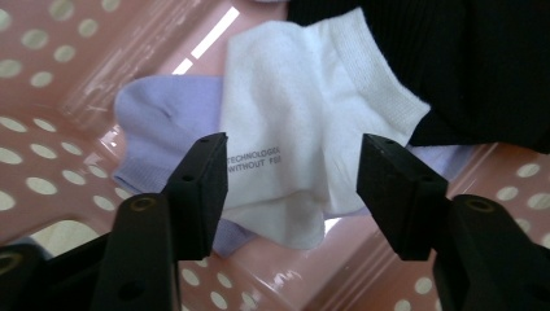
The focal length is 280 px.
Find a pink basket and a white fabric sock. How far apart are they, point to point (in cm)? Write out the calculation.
Pink basket: at (81, 46), depth ≈ 12.5 cm
White fabric sock: at (314, 92), depth ≈ 12.5 cm
Gap across the image ≈ 10.7 cm
Depth gap = 12.5 − 12.5 = 0.0 cm
Total distance = √(gap across the image² + depth gap²) = √(10.7² + 0.0²) = 10.7 cm
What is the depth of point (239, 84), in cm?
13.3
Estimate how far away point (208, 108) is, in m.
0.14
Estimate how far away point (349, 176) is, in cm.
13.1
